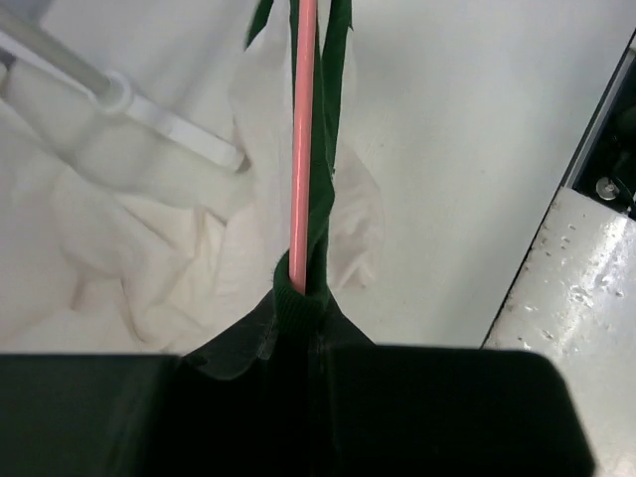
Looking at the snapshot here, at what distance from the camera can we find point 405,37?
0.505 metres

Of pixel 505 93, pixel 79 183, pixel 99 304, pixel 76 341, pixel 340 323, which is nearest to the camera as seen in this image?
pixel 340 323

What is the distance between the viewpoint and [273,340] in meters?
0.088

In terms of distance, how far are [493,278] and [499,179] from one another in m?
0.126

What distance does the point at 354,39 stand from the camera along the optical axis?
0.505 meters

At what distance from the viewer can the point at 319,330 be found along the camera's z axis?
9.4cm

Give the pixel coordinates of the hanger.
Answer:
(301, 149)

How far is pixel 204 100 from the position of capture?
500 millimetres

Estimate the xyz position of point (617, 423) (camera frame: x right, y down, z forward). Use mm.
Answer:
(364, 215, 461)

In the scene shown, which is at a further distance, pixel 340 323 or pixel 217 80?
pixel 217 80

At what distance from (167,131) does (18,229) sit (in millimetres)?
195

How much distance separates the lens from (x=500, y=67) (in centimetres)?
50.0

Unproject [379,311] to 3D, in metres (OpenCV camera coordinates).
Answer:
(0.079, 0.082, 0.475)

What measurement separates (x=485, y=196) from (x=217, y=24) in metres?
0.414

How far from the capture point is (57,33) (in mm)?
510

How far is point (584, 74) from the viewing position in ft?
1.635

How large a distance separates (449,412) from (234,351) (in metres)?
0.058

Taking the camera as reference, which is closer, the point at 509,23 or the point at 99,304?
the point at 99,304
